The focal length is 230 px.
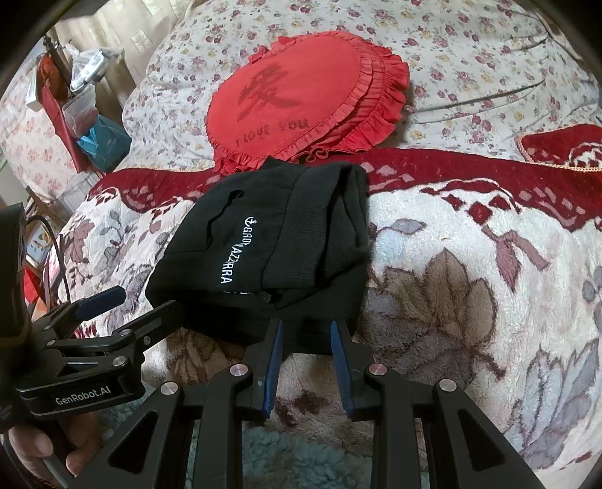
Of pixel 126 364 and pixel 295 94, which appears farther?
pixel 295 94

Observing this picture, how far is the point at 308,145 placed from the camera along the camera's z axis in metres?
0.317

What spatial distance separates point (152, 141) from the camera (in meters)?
0.607

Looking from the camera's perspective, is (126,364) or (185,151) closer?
(126,364)

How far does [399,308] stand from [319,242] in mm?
74

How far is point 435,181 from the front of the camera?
21.5cm

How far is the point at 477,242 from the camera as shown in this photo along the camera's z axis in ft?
0.518

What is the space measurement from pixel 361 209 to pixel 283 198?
0.066 metres

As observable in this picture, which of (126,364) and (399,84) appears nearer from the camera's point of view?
(126,364)

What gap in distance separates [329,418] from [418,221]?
0.577ft

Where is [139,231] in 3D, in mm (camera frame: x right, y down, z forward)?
(-341, -72, 392)

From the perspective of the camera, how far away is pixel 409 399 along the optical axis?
6.0 cm

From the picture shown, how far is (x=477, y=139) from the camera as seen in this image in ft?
1.006

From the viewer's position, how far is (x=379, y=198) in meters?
0.218

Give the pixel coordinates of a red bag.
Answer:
[63, 129]

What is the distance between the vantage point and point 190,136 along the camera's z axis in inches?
20.28

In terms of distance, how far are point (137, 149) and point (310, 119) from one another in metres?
0.763

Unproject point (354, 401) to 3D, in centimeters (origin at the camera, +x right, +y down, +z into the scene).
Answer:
(1.7, 4.5, 6.6)
